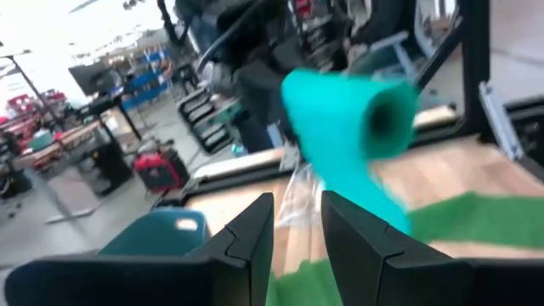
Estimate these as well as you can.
In gripper-forward terms, how far away is the roll from the tips?
0.034 m

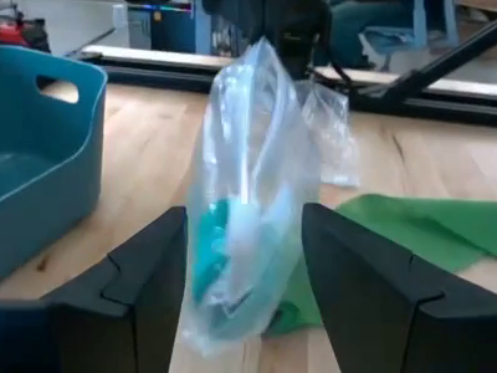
In gripper-forward terms, how far away is the green cloth located at (x=456, y=231) from the tips?
0.199 m

